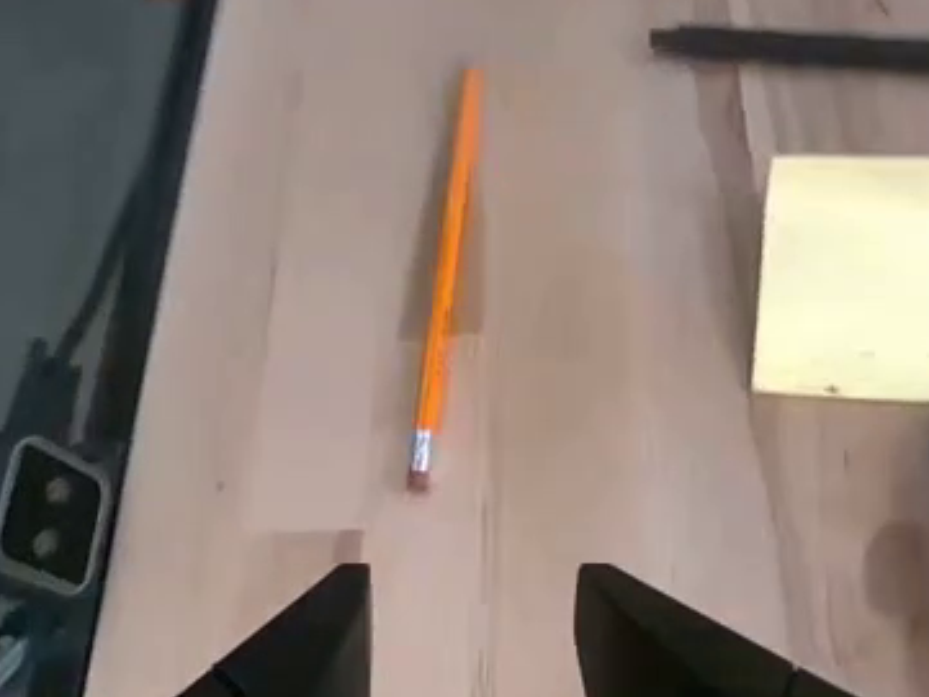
Q1. my fingertips and the orange pencil at (443, 271), less than 390 mm apart? Reply YES or NO.
A1. YES

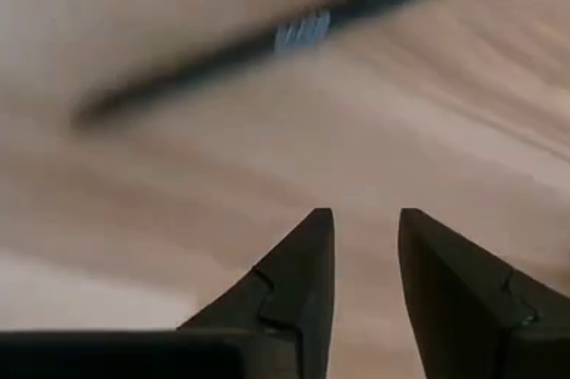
Q2. my fingertips and the dark pen at (287, 24), less than 57 mm apart? Reply YES or NO.
A2. NO

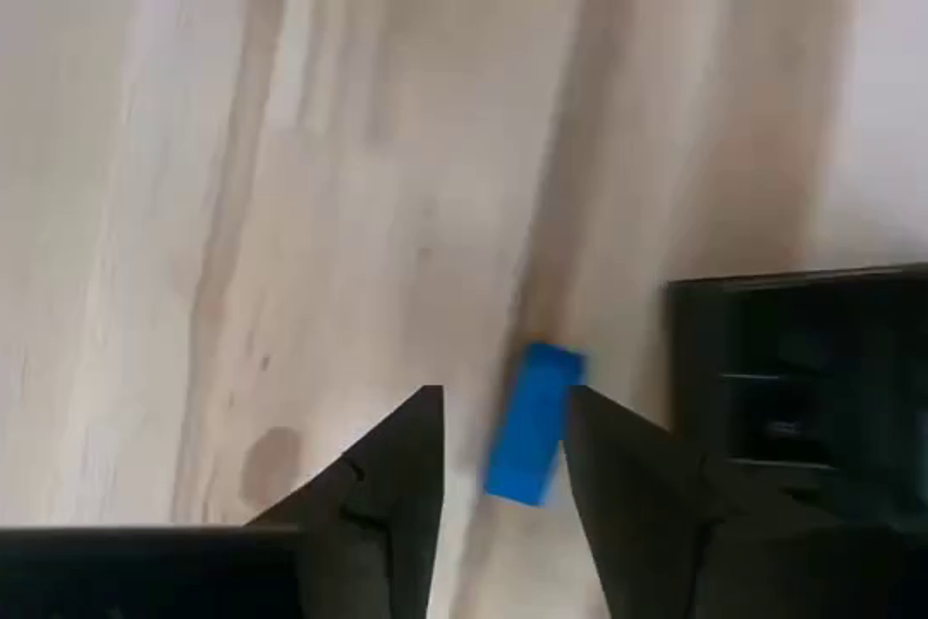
Q3. my fingertips and the small blue rectangular block, less than 100 mm apart? Reply YES or NO.
A3. YES

